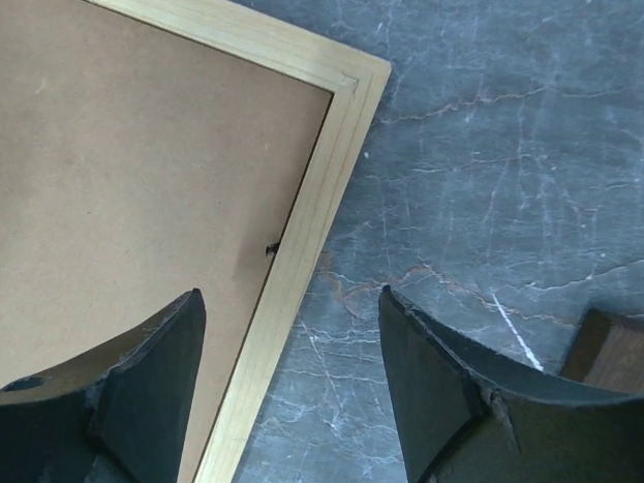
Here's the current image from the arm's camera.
Q: Would taping a card over the left half of the image leave the backing board seen at <86, 150> mostly uncovered?
A: no
Q: If this image were rotated 180 degrees, which side of the small brown block seen at <624, 349> would the gripper be on, right or left?
A: right
